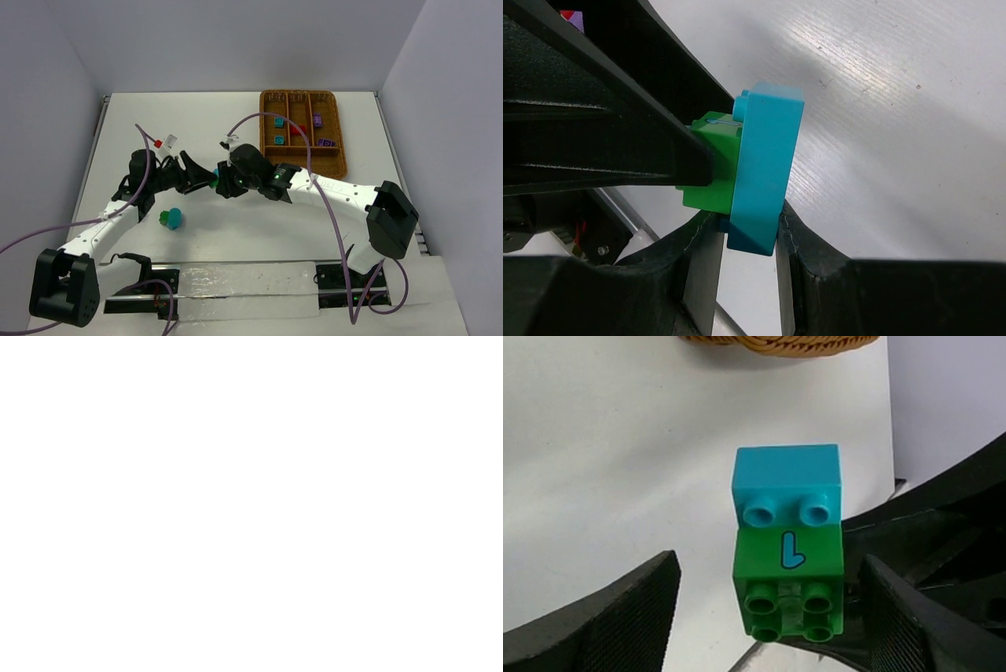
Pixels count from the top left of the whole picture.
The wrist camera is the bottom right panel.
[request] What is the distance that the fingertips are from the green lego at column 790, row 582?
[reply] That's about 0.013 meters.
